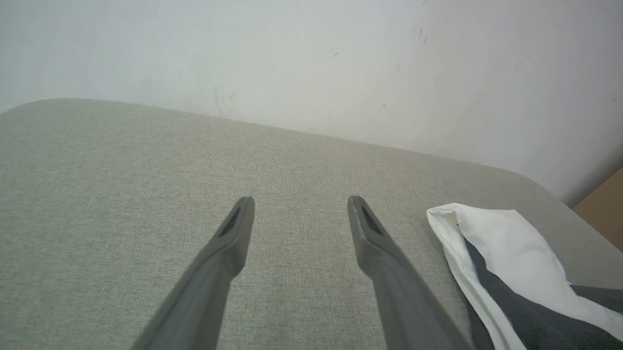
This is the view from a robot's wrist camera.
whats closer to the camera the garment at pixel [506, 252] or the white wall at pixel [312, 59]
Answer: garment
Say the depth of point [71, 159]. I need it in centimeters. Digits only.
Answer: 25.1
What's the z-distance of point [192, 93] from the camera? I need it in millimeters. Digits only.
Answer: 525
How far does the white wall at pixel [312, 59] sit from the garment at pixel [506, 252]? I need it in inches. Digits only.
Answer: 18.0
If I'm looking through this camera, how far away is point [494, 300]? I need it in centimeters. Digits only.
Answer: 21.7
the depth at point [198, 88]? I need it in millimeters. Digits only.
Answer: 520
